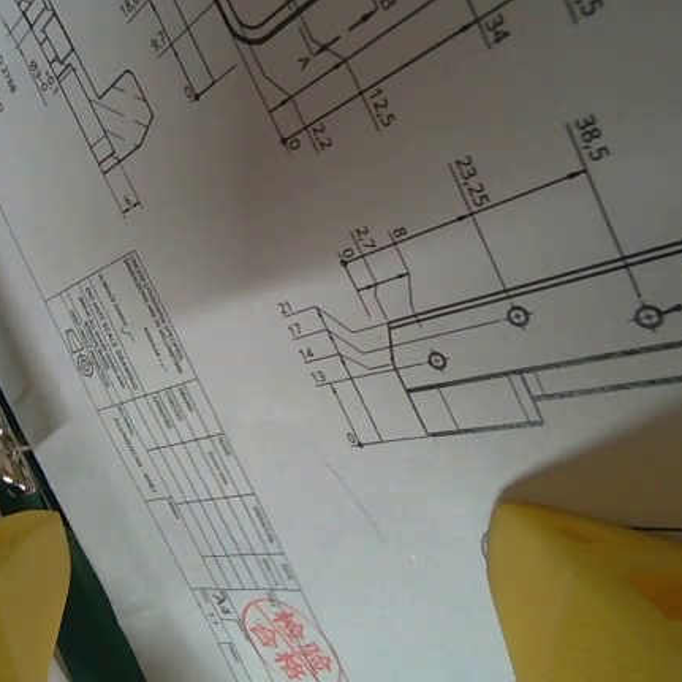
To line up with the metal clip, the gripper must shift left.
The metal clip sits 18.0 cm from the camera.
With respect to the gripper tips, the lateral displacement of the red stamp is 0.4 cm right.
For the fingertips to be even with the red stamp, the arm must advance 2.0 cm.
